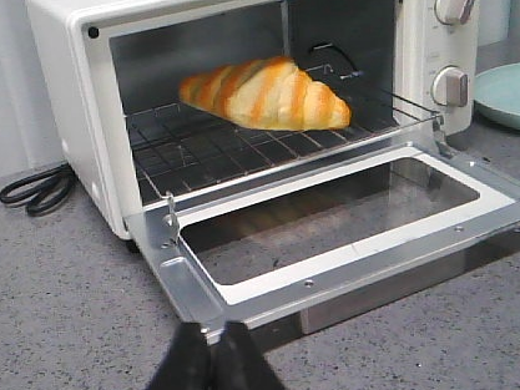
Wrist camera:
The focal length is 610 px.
The bread at <258, 92>: how far in front of the fingers, along the direction the hand points in cm? Tell me briefly.
40.1 centimeters or so.
For the bread at <258, 92>, what's the left/right correction for the gripper in cm? Tell me briefly.
4.4 centimeters to the right, approximately.
